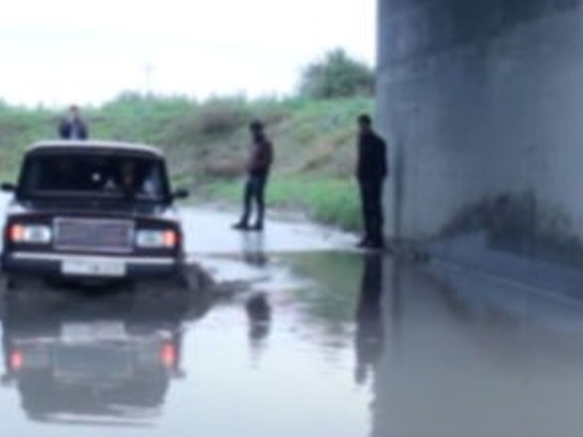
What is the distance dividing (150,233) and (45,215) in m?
1.05

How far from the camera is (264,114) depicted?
5833 cm

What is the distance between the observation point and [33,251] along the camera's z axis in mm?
14015

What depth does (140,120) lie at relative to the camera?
2593 inches

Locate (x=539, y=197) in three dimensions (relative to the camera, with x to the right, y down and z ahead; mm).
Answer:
(2756, -242, 16340)

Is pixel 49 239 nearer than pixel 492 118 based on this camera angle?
Yes

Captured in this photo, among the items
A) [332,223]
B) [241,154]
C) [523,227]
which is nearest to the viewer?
[523,227]

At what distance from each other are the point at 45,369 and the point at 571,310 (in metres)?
6.20

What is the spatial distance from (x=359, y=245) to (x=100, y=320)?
417 inches

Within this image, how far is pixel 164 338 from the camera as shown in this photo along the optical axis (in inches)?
483

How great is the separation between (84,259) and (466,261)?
675cm

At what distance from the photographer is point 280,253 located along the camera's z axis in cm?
2172

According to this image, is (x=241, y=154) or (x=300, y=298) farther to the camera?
(x=241, y=154)

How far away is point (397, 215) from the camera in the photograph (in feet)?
77.5

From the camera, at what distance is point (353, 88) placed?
64.3 metres

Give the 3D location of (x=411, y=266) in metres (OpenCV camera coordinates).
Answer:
(1.67, 0.66, 20.30)

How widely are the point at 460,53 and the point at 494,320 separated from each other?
6595 millimetres

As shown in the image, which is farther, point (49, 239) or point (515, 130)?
point (515, 130)

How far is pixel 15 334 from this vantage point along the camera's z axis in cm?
1227

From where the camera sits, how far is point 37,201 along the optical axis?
48.3 ft

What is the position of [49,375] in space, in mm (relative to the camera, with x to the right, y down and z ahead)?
(-1719, 1117, 10259)

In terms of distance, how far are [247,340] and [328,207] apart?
17908 millimetres

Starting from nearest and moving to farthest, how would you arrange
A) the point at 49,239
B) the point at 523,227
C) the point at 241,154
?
1. the point at 49,239
2. the point at 523,227
3. the point at 241,154
